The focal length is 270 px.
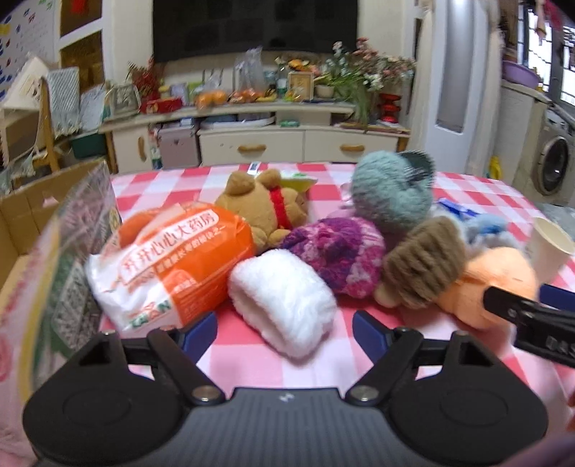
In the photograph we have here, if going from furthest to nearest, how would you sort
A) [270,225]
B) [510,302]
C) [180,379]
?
[270,225]
[510,302]
[180,379]

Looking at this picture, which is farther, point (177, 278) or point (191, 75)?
point (191, 75)

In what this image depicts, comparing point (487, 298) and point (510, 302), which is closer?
point (510, 302)

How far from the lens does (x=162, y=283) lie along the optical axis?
0.158 meters

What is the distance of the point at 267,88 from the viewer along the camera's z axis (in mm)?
1147

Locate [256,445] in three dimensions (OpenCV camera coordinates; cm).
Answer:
(-0.6, 4.0, 4.4)

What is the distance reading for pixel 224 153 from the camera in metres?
1.222

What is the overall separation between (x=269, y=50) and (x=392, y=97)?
735 mm

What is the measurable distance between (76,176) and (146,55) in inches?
56.23

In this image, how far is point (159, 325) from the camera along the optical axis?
0.502 ft

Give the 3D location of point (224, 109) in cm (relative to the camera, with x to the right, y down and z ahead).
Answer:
(-28.4, -67.0, 109.7)

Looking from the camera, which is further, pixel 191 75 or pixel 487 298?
pixel 191 75

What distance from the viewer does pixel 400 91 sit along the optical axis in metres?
1.264

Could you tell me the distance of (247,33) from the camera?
103.4 cm

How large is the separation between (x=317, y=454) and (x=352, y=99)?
57.95 inches

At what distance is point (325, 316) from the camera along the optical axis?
174mm

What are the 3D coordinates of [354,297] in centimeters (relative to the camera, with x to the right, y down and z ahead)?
(5.8, 3.8, 22.0)

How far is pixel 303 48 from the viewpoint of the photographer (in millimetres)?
1111

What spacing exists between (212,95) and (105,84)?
0.789 meters

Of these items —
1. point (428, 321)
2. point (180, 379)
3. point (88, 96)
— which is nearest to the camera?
point (180, 379)

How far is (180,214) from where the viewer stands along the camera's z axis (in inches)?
7.19

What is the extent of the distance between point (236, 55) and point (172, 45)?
0.366 meters

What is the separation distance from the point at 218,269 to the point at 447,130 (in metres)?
1.415
